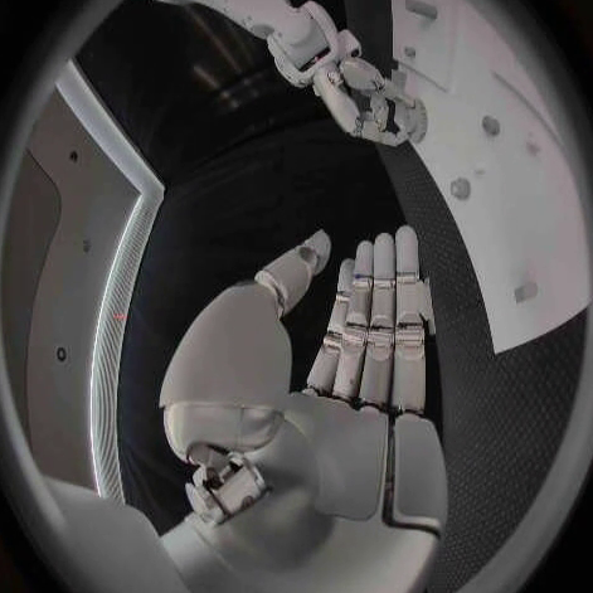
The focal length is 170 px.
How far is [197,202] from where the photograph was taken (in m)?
1.09

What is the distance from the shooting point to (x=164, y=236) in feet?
3.65

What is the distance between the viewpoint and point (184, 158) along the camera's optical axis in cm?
109.0

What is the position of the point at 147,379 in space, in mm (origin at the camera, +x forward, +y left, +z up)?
(783, 930, -416)

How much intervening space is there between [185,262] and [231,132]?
83.9cm

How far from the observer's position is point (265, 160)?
98.8cm

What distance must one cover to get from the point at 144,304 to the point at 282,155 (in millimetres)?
1293

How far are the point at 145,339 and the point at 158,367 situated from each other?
9.55 inches

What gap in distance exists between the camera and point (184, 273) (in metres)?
0.92

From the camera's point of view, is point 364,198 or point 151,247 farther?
point 151,247

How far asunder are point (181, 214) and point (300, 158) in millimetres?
953

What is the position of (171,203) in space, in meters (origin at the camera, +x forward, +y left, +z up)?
(1.221, 1.126, 0.675)

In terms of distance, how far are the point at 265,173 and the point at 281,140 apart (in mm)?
279

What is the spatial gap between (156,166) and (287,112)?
120.4cm

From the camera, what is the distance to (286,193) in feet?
2.82

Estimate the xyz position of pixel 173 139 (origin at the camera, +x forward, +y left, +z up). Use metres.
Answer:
(0.903, 0.956, 0.978)

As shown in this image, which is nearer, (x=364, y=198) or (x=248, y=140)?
(x=364, y=198)

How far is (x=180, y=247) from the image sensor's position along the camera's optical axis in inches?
39.48

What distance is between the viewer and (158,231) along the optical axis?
46.14 inches

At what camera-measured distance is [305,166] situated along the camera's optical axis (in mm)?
875
